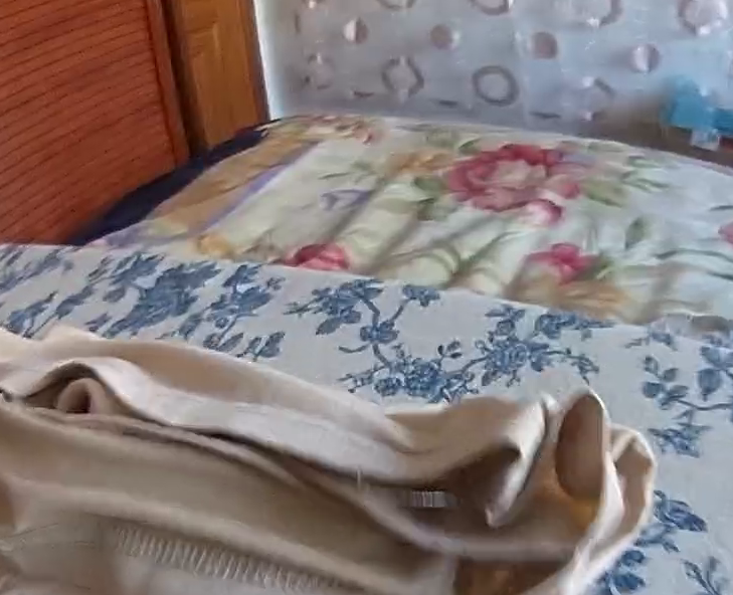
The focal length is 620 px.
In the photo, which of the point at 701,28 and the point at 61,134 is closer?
the point at 61,134

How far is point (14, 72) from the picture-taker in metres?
0.955

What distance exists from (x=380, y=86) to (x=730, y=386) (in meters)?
2.070

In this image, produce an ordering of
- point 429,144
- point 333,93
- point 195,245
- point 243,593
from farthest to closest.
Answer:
point 333,93, point 429,144, point 195,245, point 243,593

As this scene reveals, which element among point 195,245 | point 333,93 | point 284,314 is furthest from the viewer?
point 333,93

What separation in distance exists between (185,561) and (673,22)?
190.5 cm

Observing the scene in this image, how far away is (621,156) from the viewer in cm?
114.1

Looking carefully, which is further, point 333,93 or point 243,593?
point 333,93

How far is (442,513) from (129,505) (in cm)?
7.0

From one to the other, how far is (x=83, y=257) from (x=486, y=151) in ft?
3.044

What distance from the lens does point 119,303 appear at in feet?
1.152

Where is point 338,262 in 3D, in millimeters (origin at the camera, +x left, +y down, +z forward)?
(41, -50, 888)

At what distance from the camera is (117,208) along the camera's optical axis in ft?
3.569

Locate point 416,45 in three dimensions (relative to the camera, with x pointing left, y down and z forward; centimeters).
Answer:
(-13.4, -86.0, 197.8)

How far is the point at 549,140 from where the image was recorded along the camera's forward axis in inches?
48.19

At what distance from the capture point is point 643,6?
1565 mm

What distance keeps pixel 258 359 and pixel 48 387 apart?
12.4 centimetres

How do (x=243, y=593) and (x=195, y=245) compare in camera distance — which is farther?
(x=195, y=245)

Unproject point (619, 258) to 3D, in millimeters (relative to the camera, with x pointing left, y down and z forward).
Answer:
(-352, -66, 828)

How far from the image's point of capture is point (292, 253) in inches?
37.06

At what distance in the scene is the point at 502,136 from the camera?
1.270 metres

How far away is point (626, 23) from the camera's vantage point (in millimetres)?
1617

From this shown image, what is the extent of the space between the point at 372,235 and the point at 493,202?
0.208m
